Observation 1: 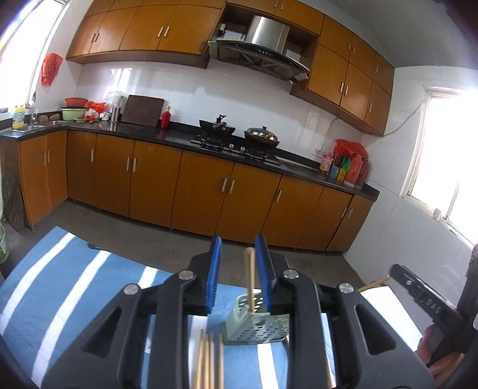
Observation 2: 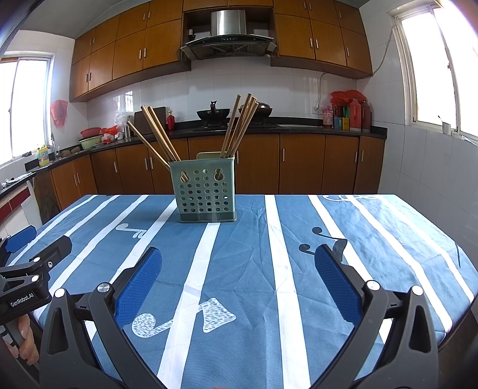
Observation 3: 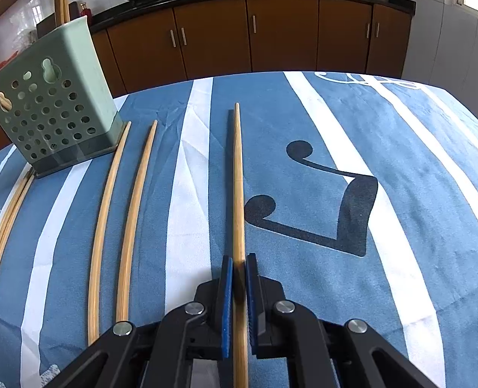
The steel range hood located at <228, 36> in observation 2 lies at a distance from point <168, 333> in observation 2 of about 1.8 metres.
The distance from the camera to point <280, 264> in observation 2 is 0.3 metres.
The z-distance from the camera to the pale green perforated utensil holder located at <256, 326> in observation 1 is 0.2 metres.
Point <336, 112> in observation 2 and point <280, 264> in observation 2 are 2.0 metres apart.
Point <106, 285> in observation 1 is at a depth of 0.3 metres.
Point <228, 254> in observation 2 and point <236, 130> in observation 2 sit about 0.2 metres from each other.
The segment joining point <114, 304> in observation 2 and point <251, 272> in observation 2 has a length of 0.2 metres.
